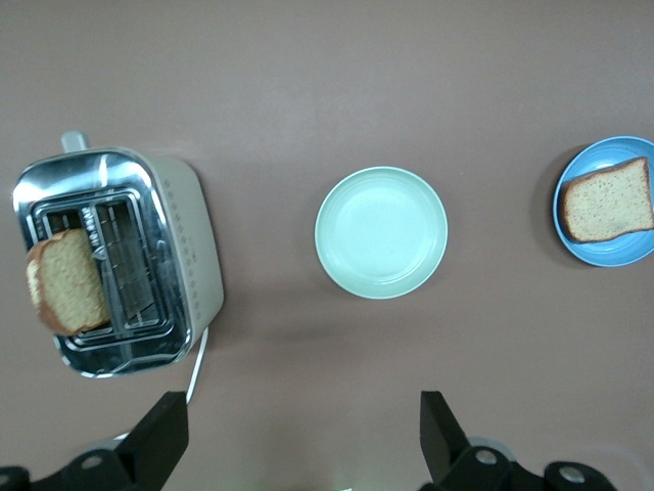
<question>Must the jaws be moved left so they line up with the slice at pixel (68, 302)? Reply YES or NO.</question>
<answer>YES</answer>
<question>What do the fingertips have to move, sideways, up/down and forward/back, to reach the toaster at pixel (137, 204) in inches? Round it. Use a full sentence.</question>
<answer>I can touch the toaster with my fingertips by moving 8 inches to the left, 3 inches up and 10 inches forward.</answer>
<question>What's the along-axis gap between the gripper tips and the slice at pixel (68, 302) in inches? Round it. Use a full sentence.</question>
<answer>Depth-wise, along the approach, the slice at pixel (68, 302) lies in front of the fingers by 9 inches.</answer>
